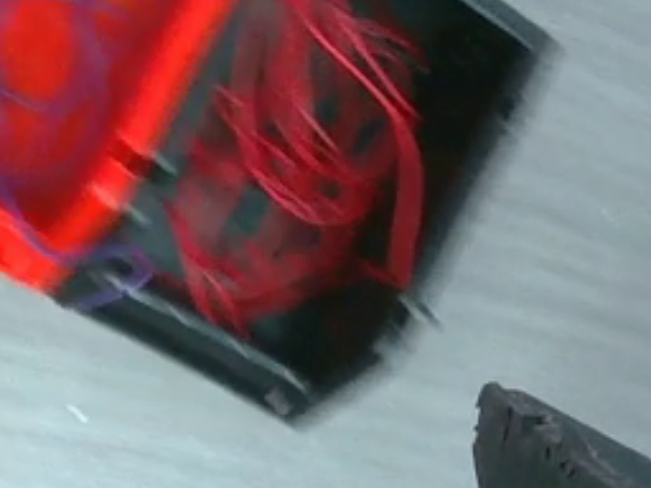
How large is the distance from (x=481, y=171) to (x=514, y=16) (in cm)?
5.9

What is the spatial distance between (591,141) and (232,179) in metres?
0.19

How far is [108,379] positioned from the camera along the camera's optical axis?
1.360 ft

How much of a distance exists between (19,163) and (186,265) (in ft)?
0.26

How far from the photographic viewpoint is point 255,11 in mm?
350

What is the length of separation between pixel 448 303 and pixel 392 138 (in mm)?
92

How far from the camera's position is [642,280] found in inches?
20.27

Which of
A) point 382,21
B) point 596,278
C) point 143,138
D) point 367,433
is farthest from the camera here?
point 596,278

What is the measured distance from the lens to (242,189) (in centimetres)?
40.2

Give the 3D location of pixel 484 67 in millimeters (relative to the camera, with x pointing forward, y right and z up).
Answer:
(411, 62, 70)

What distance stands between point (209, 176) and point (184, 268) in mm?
38

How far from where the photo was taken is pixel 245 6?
1.143 ft

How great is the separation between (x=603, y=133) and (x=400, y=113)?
0.417 ft

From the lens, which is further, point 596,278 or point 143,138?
point 596,278

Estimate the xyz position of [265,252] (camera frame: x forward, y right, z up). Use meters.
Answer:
(0.408, -0.025, -0.004)

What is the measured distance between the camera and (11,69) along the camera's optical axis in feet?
1.28

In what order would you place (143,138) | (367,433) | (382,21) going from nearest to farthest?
(143,138), (382,21), (367,433)

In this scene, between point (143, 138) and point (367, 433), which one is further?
point (367, 433)

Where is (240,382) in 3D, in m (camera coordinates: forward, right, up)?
(0.401, -0.035, -0.056)

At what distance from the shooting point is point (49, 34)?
1.294 ft

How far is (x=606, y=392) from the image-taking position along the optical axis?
1.676 feet

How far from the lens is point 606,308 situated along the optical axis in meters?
0.51

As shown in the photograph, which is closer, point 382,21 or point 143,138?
point 143,138
